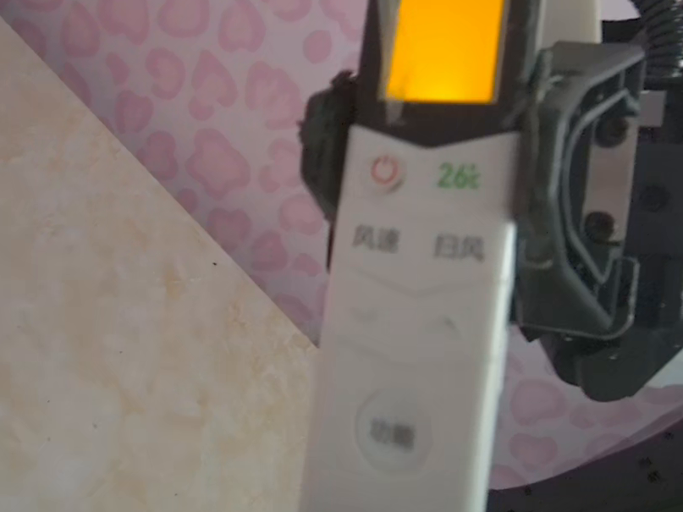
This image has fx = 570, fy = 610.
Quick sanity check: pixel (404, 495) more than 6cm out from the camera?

yes

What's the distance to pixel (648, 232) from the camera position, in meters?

about 0.158m

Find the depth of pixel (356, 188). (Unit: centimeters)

about 9.8cm

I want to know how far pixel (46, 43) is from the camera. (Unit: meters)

about 0.713m

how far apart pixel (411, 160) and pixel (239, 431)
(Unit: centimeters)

about 49.7cm

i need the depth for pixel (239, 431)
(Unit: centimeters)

about 54.7cm

